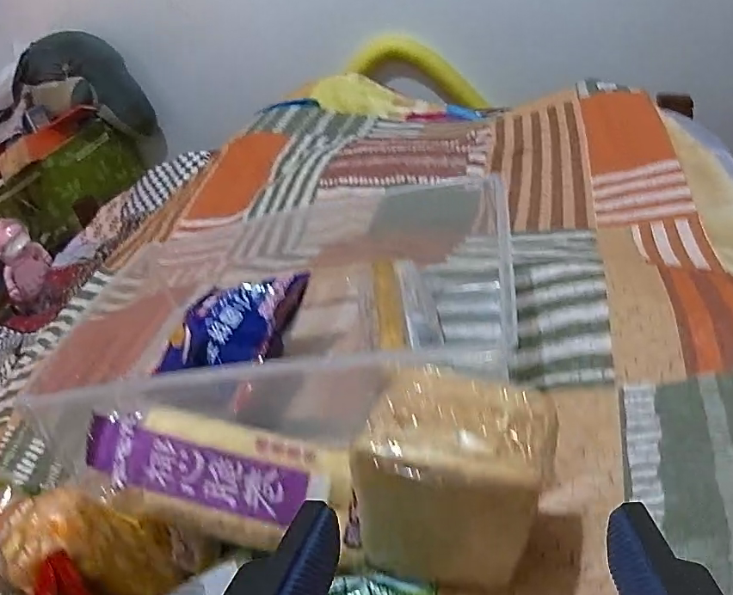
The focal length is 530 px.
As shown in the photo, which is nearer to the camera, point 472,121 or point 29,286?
point 472,121

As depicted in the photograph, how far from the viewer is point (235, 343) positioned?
27.8cm

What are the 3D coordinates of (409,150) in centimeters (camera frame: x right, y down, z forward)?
(5.1, -19.1, 67.6)

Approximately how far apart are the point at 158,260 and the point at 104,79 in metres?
1.625

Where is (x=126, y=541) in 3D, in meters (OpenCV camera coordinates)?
(-0.099, 0.089, 0.179)

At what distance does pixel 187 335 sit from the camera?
290mm

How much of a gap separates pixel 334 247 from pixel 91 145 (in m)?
1.658

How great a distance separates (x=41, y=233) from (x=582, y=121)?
1677mm

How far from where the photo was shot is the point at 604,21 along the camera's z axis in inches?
50.87

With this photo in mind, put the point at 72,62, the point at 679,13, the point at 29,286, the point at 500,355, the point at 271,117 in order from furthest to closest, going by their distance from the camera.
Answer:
the point at 72,62
the point at 679,13
the point at 29,286
the point at 271,117
the point at 500,355

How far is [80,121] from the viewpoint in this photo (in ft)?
5.179

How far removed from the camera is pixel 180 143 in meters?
1.827

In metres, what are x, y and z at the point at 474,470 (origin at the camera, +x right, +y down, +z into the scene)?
(0.029, 0.047, 0.136)

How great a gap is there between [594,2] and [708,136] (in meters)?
0.957

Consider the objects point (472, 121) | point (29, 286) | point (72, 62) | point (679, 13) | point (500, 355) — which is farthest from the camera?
point (72, 62)

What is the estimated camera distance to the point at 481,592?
6.61 inches

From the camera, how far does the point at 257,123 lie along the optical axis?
85.5 cm

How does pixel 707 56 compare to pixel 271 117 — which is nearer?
pixel 271 117

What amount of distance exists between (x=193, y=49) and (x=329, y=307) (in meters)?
1.613

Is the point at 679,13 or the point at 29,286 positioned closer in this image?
the point at 29,286

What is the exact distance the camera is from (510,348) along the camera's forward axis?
0.573ft

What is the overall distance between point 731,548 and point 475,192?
0.233m

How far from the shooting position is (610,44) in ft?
4.352
